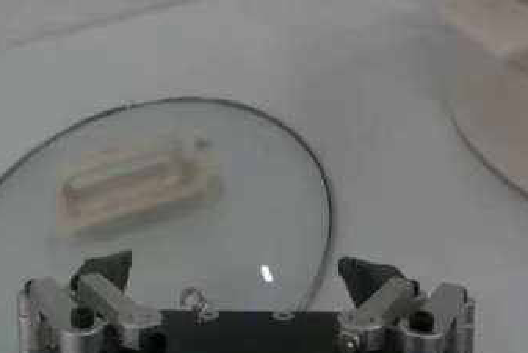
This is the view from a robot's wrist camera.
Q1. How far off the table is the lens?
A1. 283 mm.

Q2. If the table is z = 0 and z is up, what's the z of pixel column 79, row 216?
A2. 36 mm.

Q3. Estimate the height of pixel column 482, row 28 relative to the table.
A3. 130 mm.

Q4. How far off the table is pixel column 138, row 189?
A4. 43 mm.

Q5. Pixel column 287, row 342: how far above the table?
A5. 161 mm.

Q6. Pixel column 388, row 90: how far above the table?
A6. 0 mm.

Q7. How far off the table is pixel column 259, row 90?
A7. 0 mm.

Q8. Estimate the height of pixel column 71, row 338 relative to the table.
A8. 174 mm.

